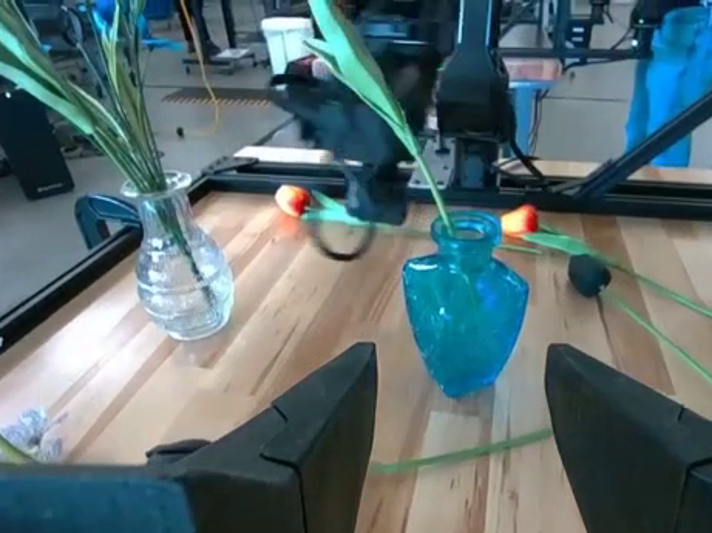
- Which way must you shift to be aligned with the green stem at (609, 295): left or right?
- right
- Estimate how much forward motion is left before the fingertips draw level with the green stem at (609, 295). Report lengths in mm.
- about 349 millimeters
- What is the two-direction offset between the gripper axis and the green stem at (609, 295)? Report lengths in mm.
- 167 millimeters to the right, 119 millimeters down
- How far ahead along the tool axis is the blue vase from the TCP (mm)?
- about 206 millimeters
